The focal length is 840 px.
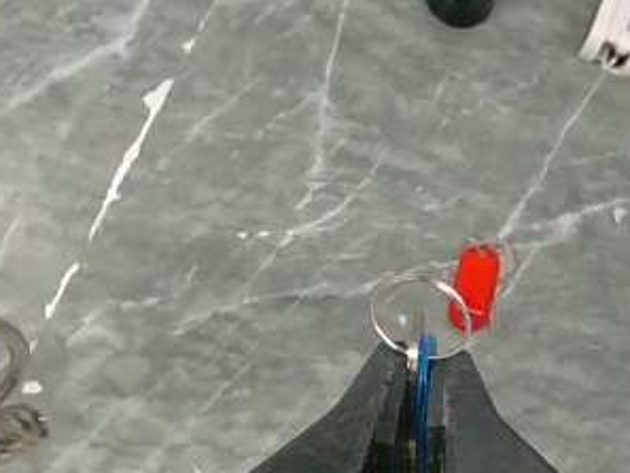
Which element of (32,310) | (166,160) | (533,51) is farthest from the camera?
(533,51)

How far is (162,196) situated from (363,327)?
0.124 meters

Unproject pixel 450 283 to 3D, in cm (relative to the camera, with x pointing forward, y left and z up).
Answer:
(43.7, -7.2, -2.5)

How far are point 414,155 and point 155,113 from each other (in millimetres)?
140

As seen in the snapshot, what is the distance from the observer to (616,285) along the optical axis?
0.439m

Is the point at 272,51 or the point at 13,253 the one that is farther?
the point at 272,51

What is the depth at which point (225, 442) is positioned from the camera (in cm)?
40.4

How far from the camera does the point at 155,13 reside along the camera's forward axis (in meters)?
0.490

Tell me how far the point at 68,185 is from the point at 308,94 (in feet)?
0.439

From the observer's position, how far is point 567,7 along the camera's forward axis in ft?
1.659

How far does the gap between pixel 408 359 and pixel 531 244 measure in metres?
0.328

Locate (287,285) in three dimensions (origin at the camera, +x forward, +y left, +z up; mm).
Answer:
(434, 13, -25)

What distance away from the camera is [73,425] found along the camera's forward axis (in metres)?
0.407

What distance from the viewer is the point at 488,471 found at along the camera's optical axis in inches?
3.31

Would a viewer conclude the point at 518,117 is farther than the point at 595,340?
Yes

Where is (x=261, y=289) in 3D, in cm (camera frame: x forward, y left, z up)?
(43.3, 2.6, -2.7)

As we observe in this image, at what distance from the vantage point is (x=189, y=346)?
42.1cm

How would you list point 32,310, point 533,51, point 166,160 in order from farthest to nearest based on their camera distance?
point 533,51, point 166,160, point 32,310

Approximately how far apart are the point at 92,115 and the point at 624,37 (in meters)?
0.299

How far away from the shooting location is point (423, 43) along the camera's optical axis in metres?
0.491

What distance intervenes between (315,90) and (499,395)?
0.197 m

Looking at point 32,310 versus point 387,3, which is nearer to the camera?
point 32,310

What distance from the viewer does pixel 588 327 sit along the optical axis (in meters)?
0.430
